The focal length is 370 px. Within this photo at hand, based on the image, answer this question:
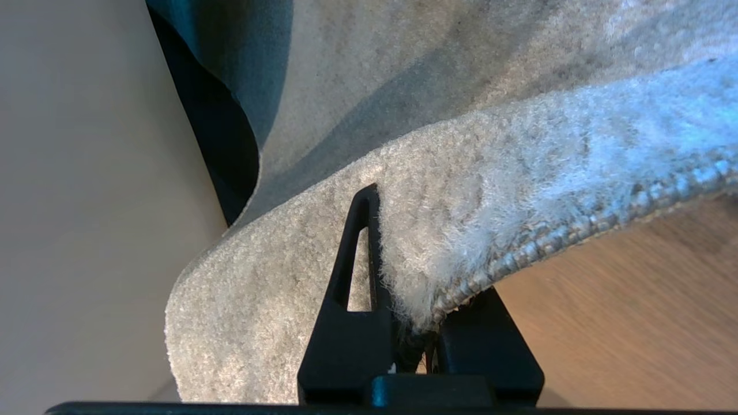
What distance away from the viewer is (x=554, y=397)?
46.3 cm

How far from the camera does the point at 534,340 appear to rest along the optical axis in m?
0.412
